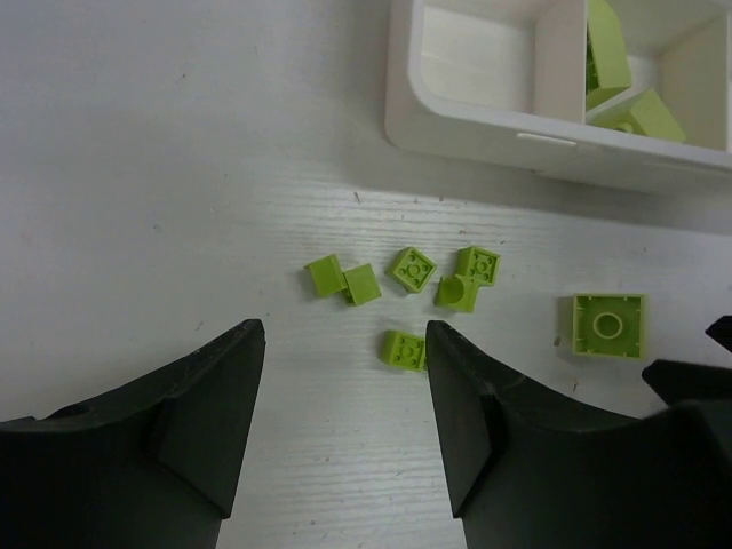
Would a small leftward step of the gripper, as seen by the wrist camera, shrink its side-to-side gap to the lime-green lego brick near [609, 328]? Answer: no
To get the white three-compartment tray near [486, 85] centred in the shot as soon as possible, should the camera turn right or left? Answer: right
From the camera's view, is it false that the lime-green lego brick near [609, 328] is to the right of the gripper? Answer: no
